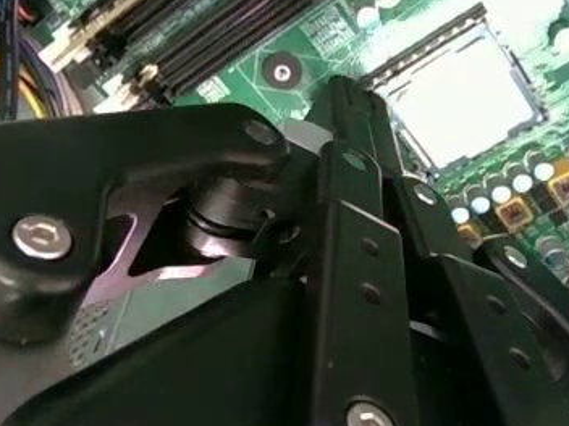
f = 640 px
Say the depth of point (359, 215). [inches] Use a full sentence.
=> The camera sees point (359, 215) at a depth of 4.0 inches.
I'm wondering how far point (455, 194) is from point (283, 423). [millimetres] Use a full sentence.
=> The real-world distance between point (283, 423) and point (455, 194) is approximately 155 millimetres.
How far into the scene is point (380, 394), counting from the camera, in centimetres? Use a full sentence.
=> From where the picture was taken, point (380, 394) is about 7.0 centimetres away.
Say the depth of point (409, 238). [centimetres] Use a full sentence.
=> The camera sees point (409, 238) at a depth of 11.2 centimetres.
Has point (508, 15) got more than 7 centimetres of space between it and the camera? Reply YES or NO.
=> YES
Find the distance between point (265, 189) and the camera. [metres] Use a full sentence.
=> The estimated depth of point (265, 189) from the camera is 0.111 metres.
